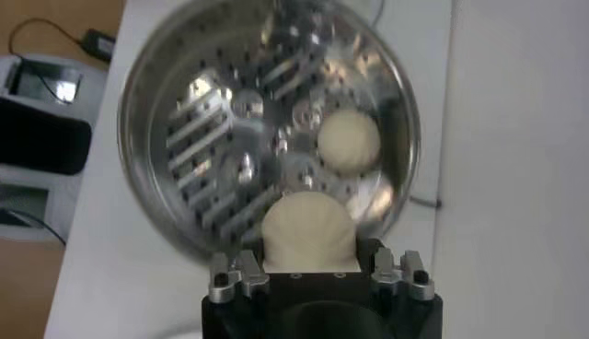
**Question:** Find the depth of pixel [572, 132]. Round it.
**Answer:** Roughly 0.55 m

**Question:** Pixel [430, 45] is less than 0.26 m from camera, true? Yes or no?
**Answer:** No

